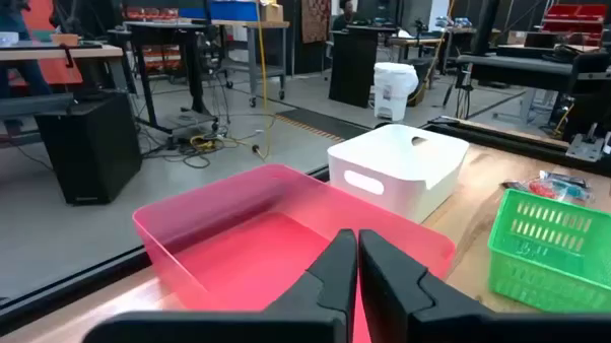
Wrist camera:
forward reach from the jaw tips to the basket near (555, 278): 14.0 centimeters
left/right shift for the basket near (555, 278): right: 18.6 centimeters
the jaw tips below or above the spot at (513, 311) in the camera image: above
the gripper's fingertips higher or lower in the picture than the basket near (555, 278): higher
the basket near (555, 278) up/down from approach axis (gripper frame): down: 11.6 centimeters
